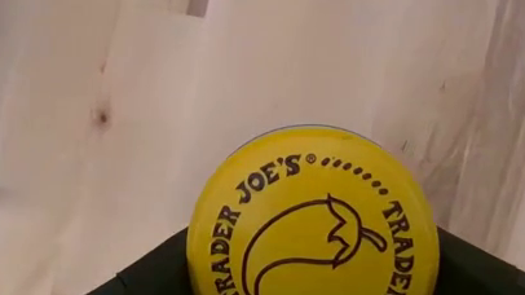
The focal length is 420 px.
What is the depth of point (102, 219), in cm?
20.5
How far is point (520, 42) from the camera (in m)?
0.192
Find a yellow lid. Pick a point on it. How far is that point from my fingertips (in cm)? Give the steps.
Where the fingertips would meet: at (299, 243), depth: about 11.0 cm
Yellow lid: at (313, 237), depth: about 7.4 cm
Ahead = object depth - fingertip depth = 7.4 - 11.0 = -3.6 cm
Right of the fingertips: about -0.1 cm
Down from the fingertips: about -0.7 cm
Distance = sqrt(ahead^2 + right^2 + down^2) = sqrt((-3.6)^2 + (-0.1)^2 + (-0.7)^2) = 3.7 cm
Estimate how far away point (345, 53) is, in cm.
19.8
